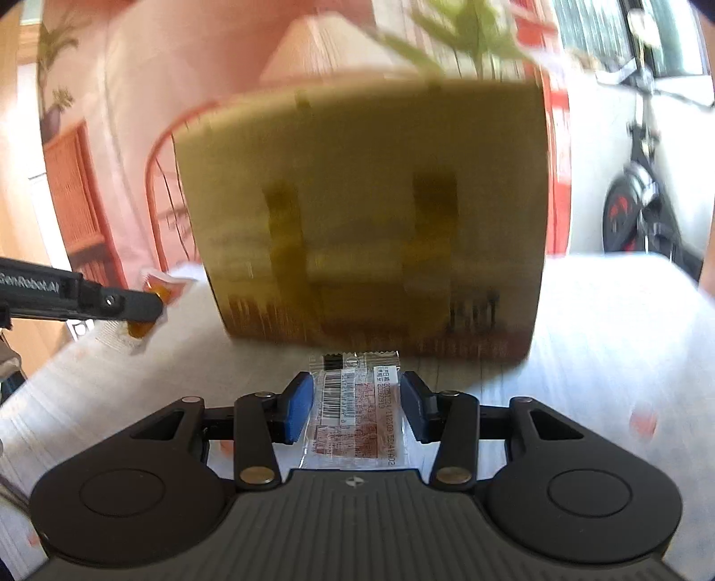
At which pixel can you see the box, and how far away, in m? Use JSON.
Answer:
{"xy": [367, 215], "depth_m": 0.222}

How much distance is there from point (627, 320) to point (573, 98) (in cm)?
144.2

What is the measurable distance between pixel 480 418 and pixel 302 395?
57 mm

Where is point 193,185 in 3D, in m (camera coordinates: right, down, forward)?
(-0.143, -0.100, 0.261)

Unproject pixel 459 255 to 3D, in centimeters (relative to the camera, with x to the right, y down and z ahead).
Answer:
(7.0, -2.8, 21.5)

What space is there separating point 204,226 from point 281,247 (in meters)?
0.087

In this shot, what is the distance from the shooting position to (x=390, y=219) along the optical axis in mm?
218

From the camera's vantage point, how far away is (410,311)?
0.245 m

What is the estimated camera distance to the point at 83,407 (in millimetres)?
256

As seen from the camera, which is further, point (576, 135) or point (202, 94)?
point (576, 135)

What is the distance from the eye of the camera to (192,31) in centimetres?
43.5

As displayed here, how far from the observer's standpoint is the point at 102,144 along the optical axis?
522 mm

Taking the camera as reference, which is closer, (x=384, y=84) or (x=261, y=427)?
(x=261, y=427)

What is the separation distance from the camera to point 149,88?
48.2 cm

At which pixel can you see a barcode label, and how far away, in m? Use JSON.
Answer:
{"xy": [358, 411], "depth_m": 0.124}

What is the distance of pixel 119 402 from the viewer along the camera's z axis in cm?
26.4

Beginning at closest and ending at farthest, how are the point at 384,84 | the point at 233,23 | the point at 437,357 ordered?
the point at 384,84
the point at 437,357
the point at 233,23

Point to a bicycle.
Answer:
[639, 201]

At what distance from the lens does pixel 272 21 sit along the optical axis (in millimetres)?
441

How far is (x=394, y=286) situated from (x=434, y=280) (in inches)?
1.16
